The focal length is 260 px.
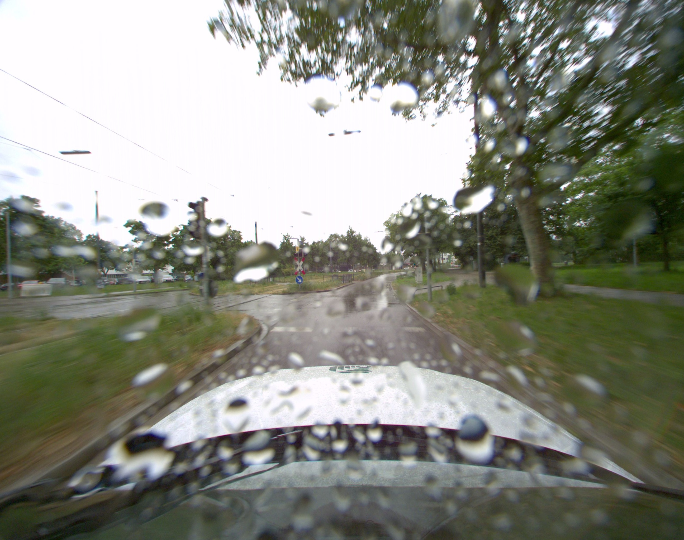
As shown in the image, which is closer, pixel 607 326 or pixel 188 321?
pixel 607 326

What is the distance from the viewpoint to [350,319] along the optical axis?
25.2 feet

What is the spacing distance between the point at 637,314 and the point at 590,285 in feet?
23.4

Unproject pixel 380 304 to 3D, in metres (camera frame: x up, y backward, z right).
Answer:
(-1.51, -10.99, 1.47)

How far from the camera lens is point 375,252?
166 feet

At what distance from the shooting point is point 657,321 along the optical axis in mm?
4640

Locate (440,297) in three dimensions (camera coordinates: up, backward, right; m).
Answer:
(-1.18, -10.47, 3.83)

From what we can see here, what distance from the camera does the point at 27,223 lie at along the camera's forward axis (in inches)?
922

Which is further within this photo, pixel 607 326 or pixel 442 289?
pixel 442 289

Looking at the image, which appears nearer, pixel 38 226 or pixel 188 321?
pixel 188 321

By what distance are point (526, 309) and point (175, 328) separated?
314 inches

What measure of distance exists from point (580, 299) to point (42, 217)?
39.1 metres

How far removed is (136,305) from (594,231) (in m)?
25.8

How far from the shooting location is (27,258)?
2325 centimetres

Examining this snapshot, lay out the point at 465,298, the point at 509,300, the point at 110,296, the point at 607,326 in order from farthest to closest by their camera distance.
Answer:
1. the point at 110,296
2. the point at 465,298
3. the point at 509,300
4. the point at 607,326

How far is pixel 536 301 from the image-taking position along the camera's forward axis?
7359mm

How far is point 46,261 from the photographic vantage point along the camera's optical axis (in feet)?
80.4

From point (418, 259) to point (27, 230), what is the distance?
45218mm

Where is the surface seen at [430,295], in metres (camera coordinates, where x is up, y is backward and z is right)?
(-1.09, -10.42, 3.40)

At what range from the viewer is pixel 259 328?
6.38 meters

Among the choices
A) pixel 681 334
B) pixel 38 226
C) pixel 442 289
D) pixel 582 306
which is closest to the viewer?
pixel 681 334

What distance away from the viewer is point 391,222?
58.6m

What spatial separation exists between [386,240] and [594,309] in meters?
53.2
